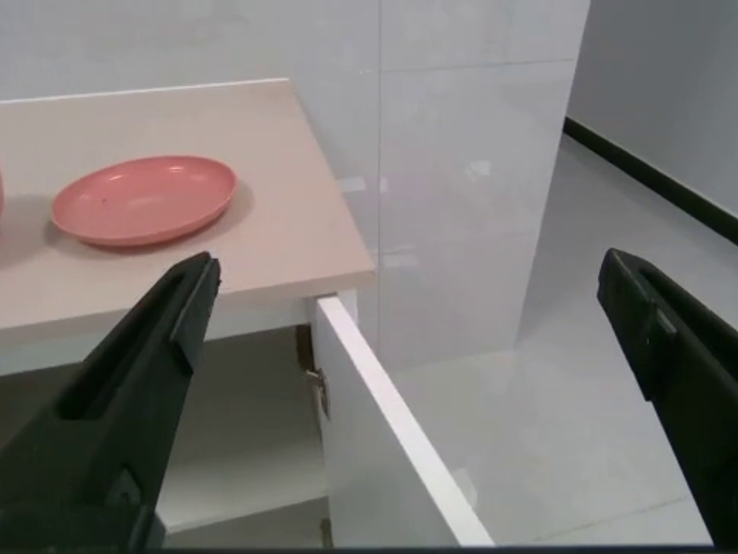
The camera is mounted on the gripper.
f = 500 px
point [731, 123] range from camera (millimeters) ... 1525
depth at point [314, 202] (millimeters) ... 482
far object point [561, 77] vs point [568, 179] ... point [568, 179]
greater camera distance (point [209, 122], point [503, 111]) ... point [503, 111]
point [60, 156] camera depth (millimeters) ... 564
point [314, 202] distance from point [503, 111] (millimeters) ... 680
